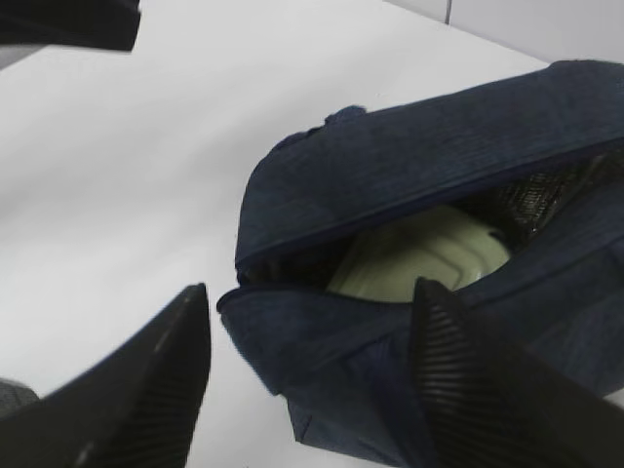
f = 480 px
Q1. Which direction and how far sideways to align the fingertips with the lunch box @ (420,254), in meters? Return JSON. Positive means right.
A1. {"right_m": 0.059}

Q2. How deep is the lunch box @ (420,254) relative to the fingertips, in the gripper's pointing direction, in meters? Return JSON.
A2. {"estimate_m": 0.115}

